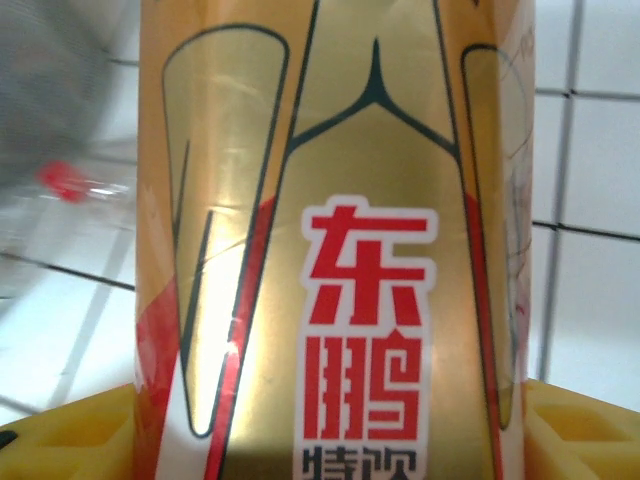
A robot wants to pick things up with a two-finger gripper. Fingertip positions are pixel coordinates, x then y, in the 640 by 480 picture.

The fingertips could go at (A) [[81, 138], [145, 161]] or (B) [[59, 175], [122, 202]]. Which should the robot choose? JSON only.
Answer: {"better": "B", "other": "misses"}

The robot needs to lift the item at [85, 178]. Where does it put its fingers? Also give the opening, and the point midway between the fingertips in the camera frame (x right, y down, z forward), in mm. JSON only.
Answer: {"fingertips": [[59, 219], [117, 163]], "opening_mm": 62, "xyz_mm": [-182, -42, 308]}

